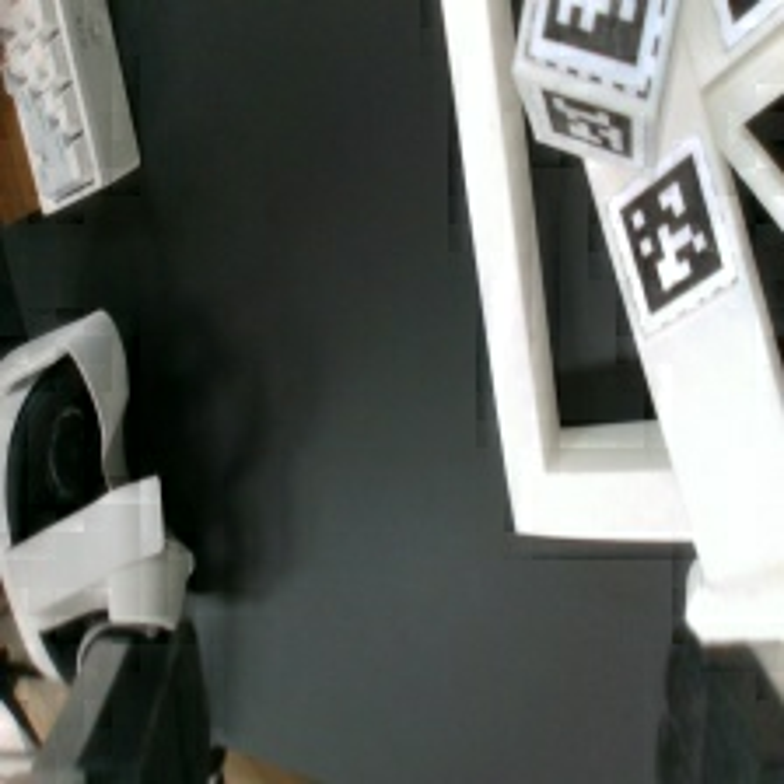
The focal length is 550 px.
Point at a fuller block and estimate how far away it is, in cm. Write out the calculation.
Position in the image: (589, 75)
Endpoints: (514, 62), (663, 84)
Size in pixels = sqrt((663 - 514)**2 + (84 - 62)**2) = 151 px
True size ~ 3.1 cm
Depth = focal length * true size / size in pixels = 550 * 3.1 / 151 = 11.3 cm
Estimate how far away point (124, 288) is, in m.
0.450
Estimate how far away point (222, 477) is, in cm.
44.5
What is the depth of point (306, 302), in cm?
36.1
